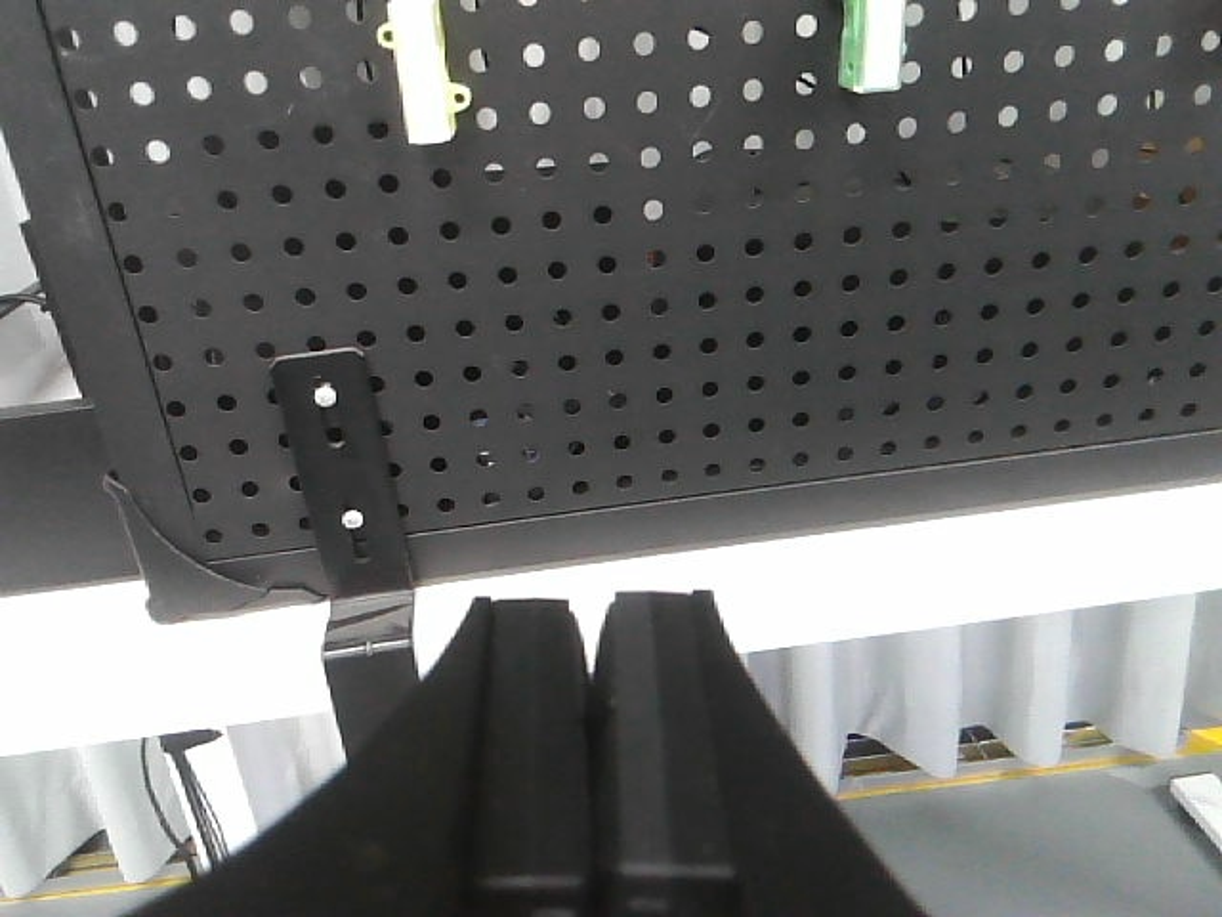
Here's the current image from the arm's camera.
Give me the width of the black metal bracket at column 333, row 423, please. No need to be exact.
about 30 millimetres
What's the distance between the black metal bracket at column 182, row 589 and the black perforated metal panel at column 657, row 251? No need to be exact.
about 209 millimetres
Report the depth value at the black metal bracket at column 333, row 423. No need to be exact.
about 320 millimetres
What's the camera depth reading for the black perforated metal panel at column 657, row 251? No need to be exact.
about 312 millimetres
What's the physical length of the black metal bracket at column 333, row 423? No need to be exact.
about 99 millimetres
